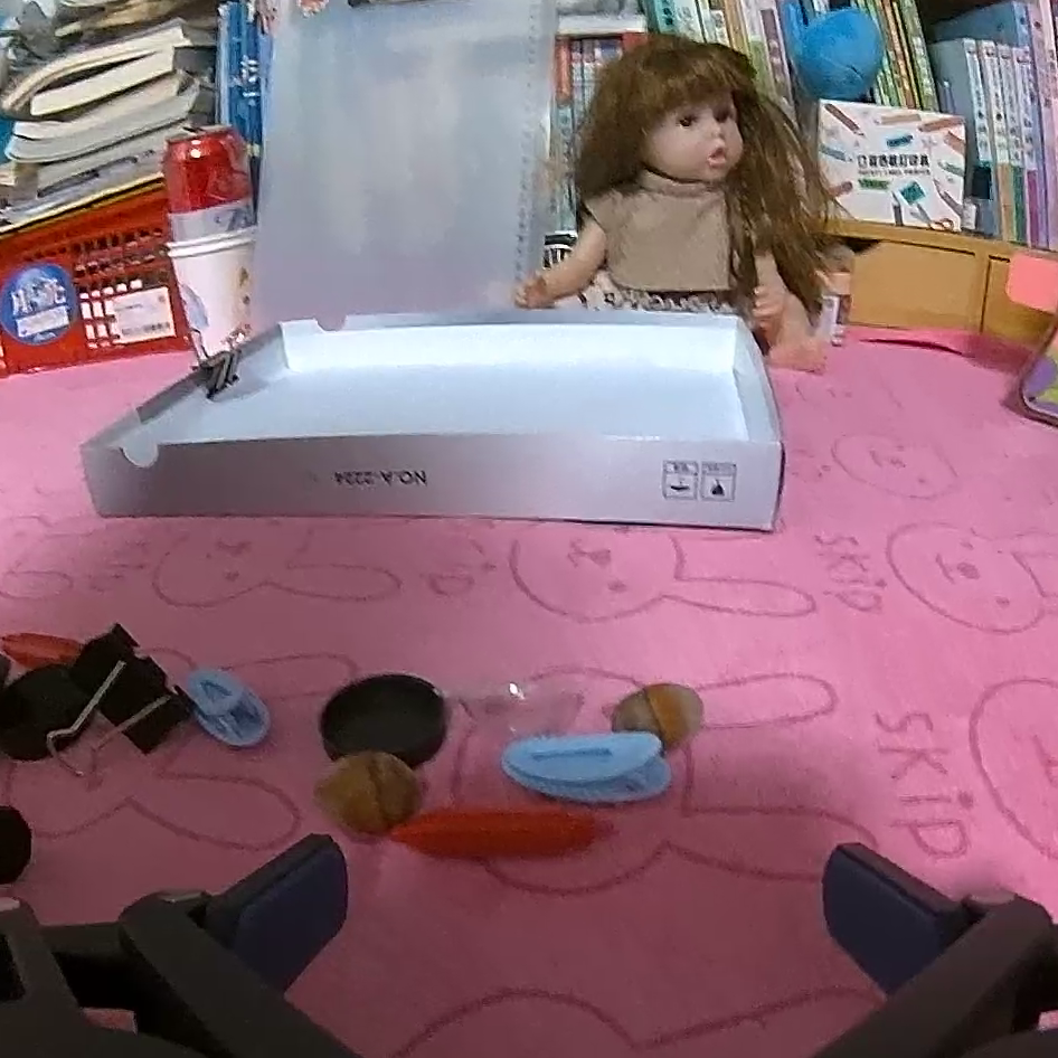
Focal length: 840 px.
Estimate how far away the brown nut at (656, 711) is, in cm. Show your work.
Physical size ≈ 2.0 cm
Edges: (624, 696), (698, 730)
Size in the image = √((698 − 624)² + (730 − 696)²) = 81 px
Depth = focal length × physical size / size in the image = 840 × 2.0 / 81 = 20.7 cm
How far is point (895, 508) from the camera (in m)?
0.331
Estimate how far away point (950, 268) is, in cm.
54.9
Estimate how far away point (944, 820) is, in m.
0.188
